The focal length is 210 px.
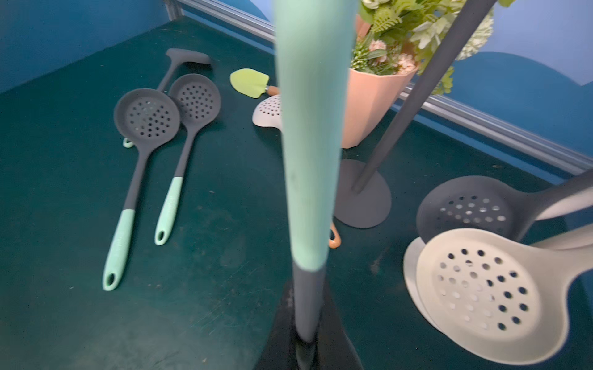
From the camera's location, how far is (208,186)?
14.70 inches

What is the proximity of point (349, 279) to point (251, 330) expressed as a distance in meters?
0.154

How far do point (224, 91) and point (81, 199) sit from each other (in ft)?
1.103

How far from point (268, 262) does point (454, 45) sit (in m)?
0.326

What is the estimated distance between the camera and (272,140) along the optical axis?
450 mm

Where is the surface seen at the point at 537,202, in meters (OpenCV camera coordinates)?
(0.231, 0.027, 0.200)

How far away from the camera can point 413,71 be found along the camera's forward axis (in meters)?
0.319

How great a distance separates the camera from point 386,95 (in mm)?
334

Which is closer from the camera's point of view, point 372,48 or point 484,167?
point 372,48

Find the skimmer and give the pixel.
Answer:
(308, 127)

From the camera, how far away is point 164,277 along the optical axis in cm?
29.2

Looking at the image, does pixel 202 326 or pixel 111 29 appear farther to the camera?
pixel 111 29

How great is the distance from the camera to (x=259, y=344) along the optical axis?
0.266 metres

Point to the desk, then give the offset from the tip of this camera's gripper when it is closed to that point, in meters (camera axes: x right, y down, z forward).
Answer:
(63, 224), offset (-0.350, 0.022, 0.215)

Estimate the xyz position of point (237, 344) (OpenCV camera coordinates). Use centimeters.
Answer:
(-7.5, 20.3, 26.3)

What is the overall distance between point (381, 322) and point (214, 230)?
0.280m

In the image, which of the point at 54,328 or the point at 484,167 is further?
the point at 484,167

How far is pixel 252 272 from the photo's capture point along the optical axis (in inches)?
12.18

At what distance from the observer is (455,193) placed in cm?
27.3
